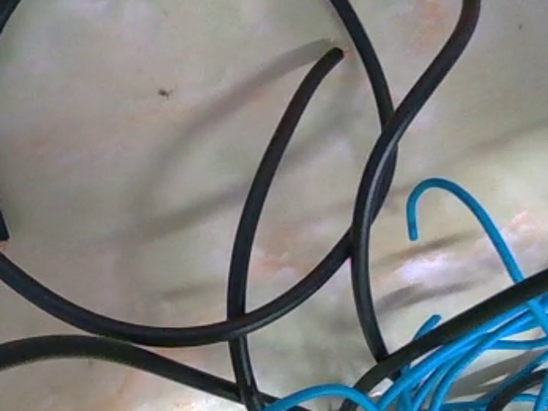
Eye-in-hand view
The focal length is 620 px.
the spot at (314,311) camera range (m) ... 0.134
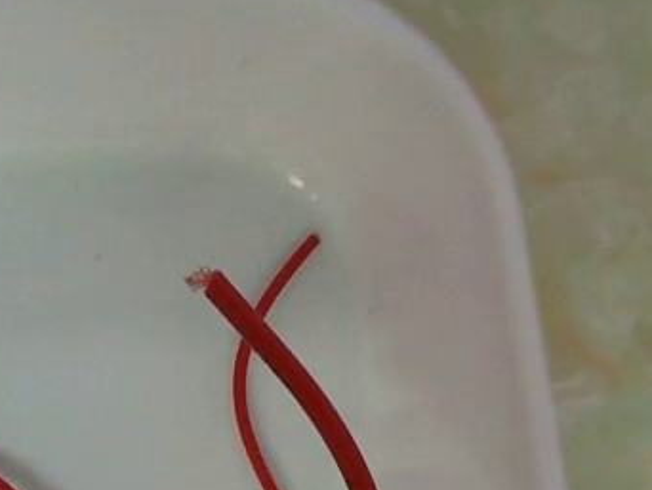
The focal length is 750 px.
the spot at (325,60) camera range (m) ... 0.153
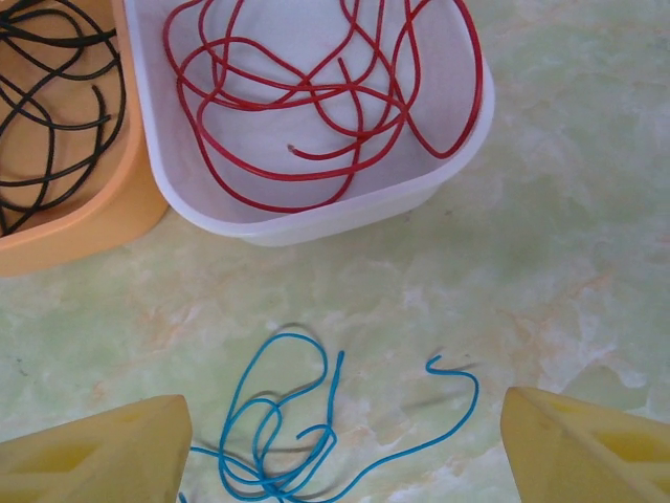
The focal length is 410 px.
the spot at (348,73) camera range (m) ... 0.261
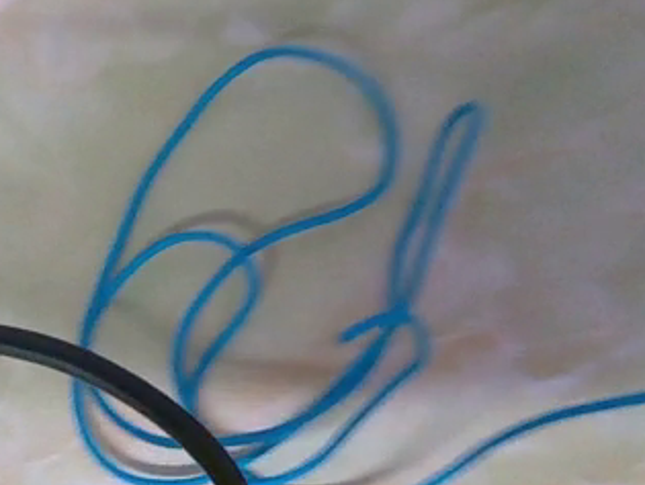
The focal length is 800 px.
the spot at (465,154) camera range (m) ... 0.154
